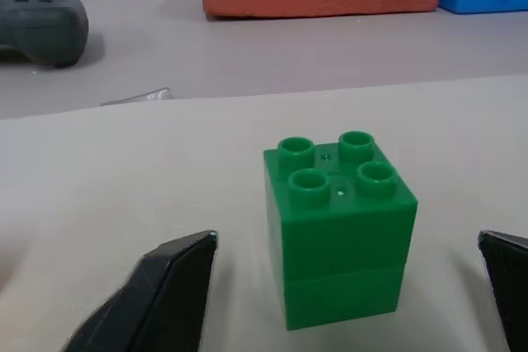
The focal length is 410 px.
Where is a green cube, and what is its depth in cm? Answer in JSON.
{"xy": [340, 207], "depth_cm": 8.8}
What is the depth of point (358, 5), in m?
0.372
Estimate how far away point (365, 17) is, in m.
0.380
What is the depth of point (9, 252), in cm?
12.9
